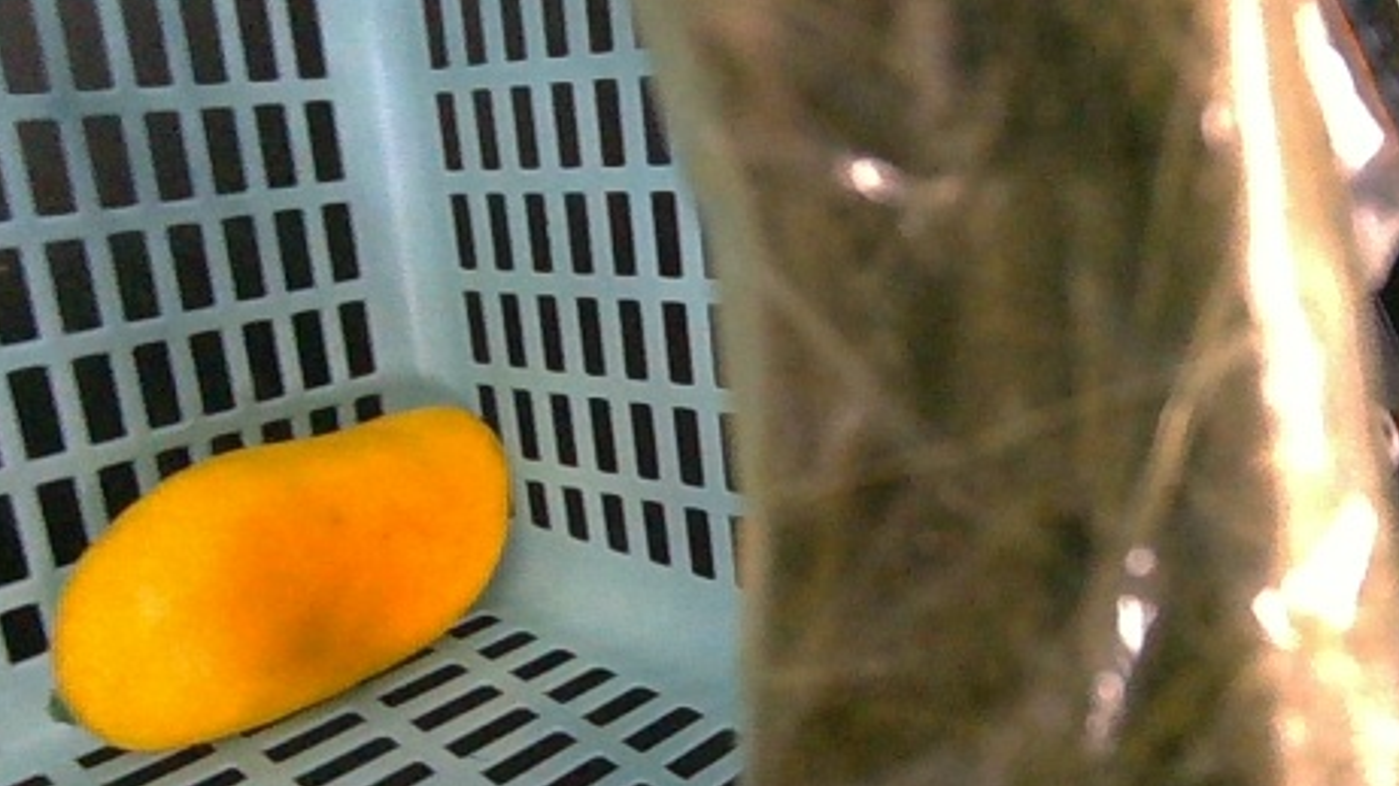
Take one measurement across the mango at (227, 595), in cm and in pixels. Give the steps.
True size ≈ 11.2 cm
Endpoints: (52, 650), (510, 507)
Size in pixels = sqrt((510 - 52)^2 + (650 - 507)^2) = 480 px
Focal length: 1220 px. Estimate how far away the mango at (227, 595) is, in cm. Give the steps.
Depth = focal length * true size / size in pixels = 1220 * 11.2 / 480 = 28.5 cm
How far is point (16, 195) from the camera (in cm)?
27.4
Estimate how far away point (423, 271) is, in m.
0.352
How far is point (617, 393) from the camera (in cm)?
32.4
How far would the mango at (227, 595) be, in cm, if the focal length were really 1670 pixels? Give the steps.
Depth = focal length * true size / size in pixels = 1670 * 11.2 / 480 = 39.0 cm
